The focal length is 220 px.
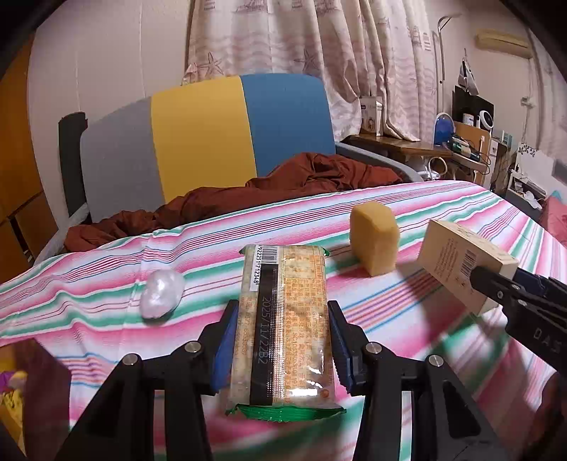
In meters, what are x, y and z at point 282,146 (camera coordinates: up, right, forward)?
(0.409, 0.005, 0.815)

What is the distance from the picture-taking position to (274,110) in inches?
29.68

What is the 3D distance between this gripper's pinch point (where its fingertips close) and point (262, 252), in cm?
3.4

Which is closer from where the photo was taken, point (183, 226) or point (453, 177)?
point (183, 226)

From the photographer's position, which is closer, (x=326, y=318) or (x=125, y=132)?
(x=326, y=318)

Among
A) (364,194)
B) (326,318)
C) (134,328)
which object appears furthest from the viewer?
(364,194)

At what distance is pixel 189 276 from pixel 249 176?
673mm

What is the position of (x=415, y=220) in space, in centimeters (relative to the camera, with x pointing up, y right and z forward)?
(4.3, 21.3, 29.8)

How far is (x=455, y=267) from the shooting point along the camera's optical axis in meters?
0.143

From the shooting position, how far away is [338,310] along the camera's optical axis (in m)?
0.103

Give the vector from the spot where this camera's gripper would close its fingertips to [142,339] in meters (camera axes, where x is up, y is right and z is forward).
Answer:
(-0.048, -0.125, 0.023)

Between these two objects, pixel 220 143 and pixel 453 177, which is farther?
pixel 453 177

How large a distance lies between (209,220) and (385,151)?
0.878 m

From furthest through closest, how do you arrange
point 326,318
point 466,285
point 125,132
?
point 125,132 → point 466,285 → point 326,318

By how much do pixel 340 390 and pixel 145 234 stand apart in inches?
13.48

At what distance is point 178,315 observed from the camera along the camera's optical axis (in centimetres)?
17.8

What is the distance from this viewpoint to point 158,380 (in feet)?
0.191

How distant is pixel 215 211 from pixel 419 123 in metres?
1.507

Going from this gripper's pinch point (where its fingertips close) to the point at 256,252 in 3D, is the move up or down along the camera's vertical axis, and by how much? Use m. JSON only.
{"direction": "up", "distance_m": 0.032}

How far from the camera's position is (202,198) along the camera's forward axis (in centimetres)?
34.5

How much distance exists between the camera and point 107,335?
0.148m

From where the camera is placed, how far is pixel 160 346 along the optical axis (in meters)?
0.150

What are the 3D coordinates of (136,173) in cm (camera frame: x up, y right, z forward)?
(28.4, -56.5, 67.0)

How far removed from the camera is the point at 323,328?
99 millimetres

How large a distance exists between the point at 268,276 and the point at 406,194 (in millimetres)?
388

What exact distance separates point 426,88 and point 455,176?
77.2cm

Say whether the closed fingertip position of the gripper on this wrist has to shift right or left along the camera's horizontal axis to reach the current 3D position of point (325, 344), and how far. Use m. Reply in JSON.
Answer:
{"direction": "right", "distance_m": 0.021}
